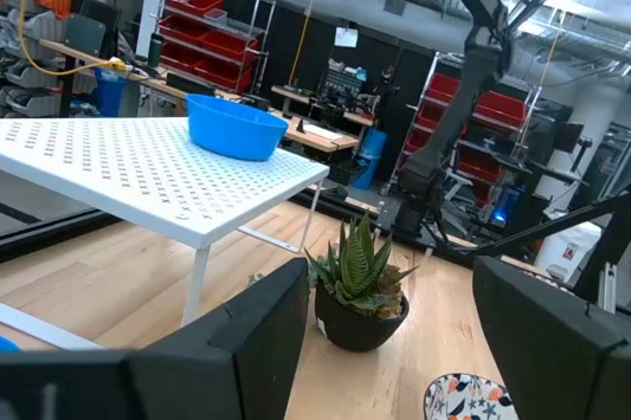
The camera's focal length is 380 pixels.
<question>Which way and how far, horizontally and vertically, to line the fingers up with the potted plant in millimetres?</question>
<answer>10 mm left; 146 mm down</answer>
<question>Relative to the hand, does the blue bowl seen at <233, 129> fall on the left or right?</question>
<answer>left</answer>
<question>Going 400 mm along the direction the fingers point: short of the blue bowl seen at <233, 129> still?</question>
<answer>nope</answer>
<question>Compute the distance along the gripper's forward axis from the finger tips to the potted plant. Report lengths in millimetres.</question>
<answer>roughly 213 mm</answer>
